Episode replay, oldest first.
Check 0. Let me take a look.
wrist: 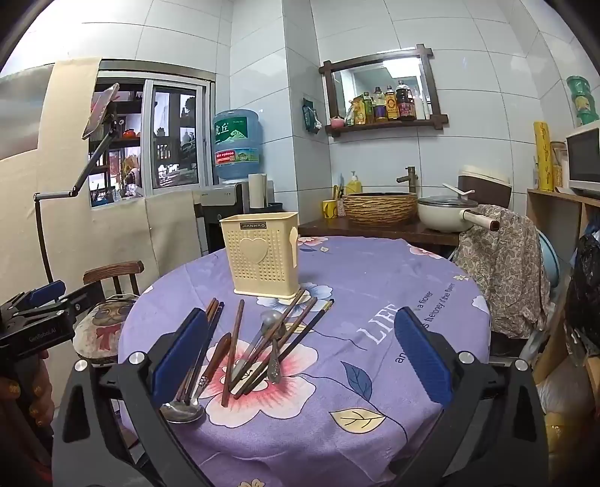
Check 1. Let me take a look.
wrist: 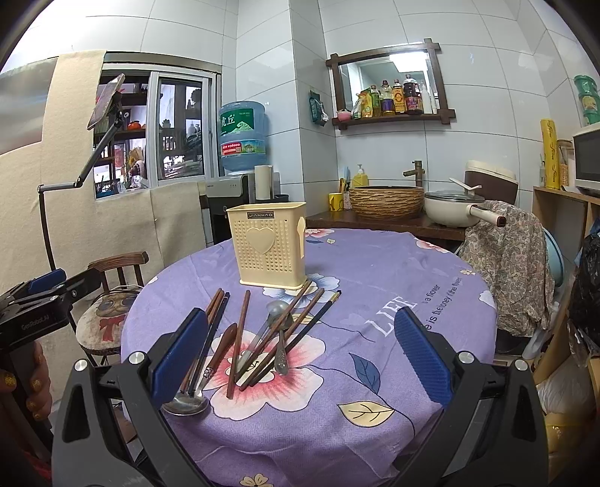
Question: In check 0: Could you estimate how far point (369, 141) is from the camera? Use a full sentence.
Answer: The distance between the lens and point (369, 141) is 128.3 centimetres.

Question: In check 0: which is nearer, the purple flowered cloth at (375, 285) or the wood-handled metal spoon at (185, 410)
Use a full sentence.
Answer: Of the two, the purple flowered cloth at (375, 285) and the wood-handled metal spoon at (185, 410), the one nearest the camera is the wood-handled metal spoon.

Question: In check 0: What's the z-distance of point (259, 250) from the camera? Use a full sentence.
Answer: Seen from the camera, point (259, 250) lies at a depth of 41.5 centimetres.

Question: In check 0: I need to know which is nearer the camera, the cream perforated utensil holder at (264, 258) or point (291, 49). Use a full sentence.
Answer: Between point (291, 49) and the cream perforated utensil holder at (264, 258), the nearer to the camera turns out to be the cream perforated utensil holder at (264, 258).

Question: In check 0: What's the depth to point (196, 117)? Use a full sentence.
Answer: The distance between the lens and point (196, 117) is 116.7 centimetres.

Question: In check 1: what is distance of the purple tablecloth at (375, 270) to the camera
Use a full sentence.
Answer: The depth of the purple tablecloth at (375, 270) is 46.8 centimetres.

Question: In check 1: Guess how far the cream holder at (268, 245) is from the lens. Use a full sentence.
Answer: The cream holder at (268, 245) has a depth from the camera of 41.5 centimetres.

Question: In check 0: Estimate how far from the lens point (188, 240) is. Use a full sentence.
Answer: The image puts point (188, 240) at a depth of 120.2 centimetres.

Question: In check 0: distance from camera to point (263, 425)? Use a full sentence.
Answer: Measured from the camera, point (263, 425) is 16.2 centimetres away.

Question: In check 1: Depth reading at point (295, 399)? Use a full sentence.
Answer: In camera coordinates, point (295, 399) has a depth of 18.5 centimetres.

